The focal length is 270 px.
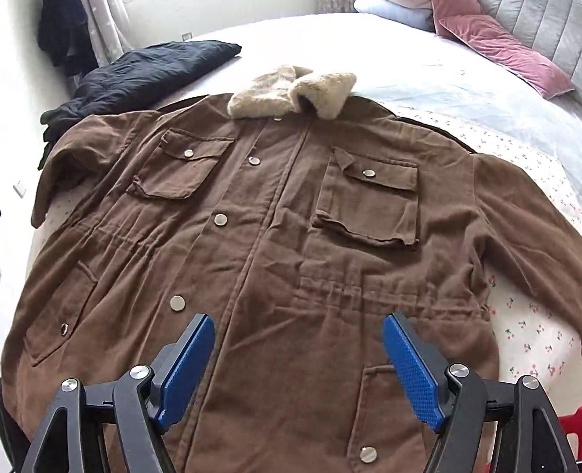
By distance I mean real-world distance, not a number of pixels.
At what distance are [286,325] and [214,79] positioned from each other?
0.653 m

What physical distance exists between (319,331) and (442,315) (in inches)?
4.73

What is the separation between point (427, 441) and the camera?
6.46 inches

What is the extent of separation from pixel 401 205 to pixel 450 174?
0.106 m

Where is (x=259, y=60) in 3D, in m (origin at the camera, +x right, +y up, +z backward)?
(-0.097, 0.523, -0.678)

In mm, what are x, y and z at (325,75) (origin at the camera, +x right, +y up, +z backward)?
(58, 282, -411)

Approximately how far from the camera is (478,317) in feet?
0.687

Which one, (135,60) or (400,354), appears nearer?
(400,354)

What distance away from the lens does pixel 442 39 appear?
0.918 metres

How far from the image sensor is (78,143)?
0.330 metres

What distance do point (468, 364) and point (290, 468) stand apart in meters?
0.183

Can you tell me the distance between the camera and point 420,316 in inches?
8.91

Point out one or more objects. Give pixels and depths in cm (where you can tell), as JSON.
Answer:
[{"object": "headboard", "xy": [563, 24]}, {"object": "bed", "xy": [452, 76], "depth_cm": 61.7}, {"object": "brown coat", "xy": [281, 235], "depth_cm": 29.0}]

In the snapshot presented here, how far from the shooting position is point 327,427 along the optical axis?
18.3 centimetres

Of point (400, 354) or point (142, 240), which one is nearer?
point (400, 354)

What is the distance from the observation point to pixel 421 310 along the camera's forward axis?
22.9cm

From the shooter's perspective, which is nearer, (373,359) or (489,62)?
(373,359)

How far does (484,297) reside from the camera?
8.87 inches
